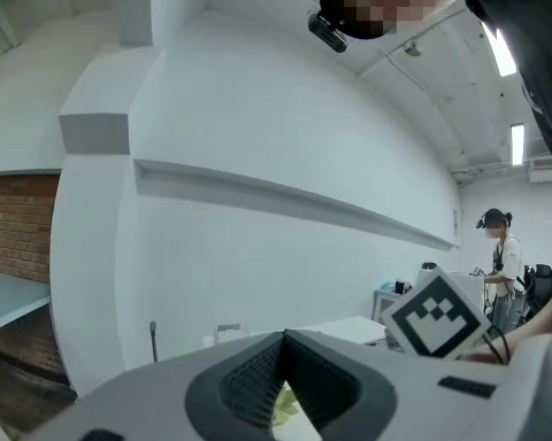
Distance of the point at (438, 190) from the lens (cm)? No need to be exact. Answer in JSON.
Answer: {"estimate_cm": 223}
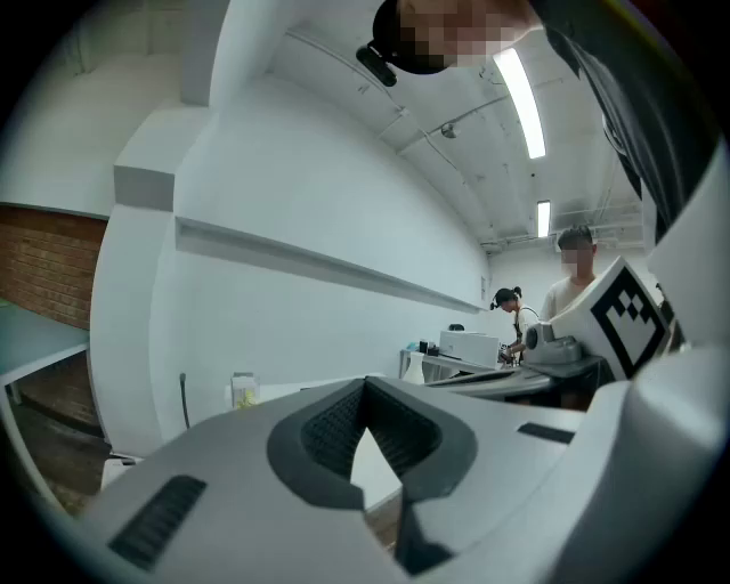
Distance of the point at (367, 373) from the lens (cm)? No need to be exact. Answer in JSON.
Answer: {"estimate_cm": 151}
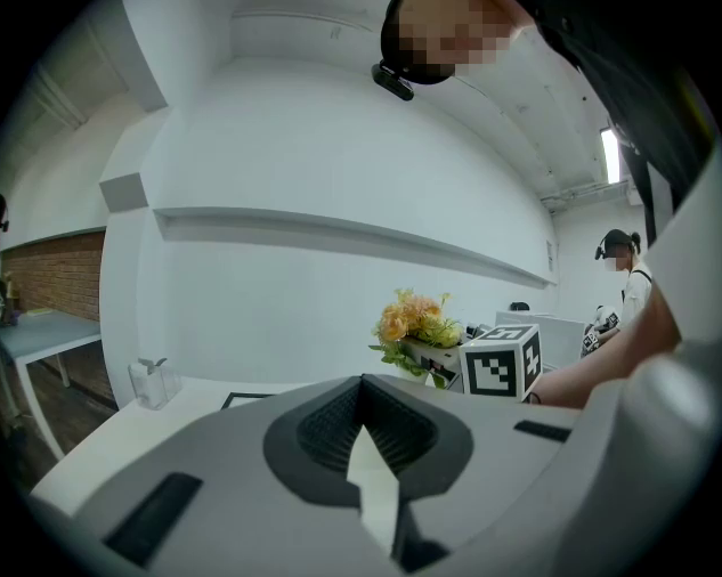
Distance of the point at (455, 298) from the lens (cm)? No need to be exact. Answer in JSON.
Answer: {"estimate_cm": 133}
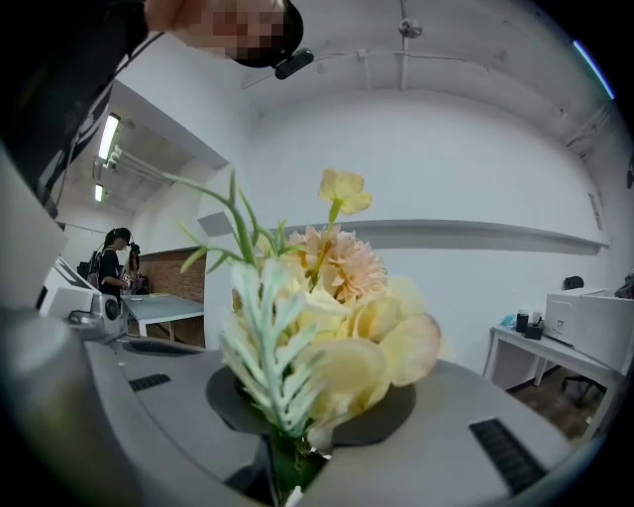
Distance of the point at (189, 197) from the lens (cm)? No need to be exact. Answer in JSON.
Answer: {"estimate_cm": 158}
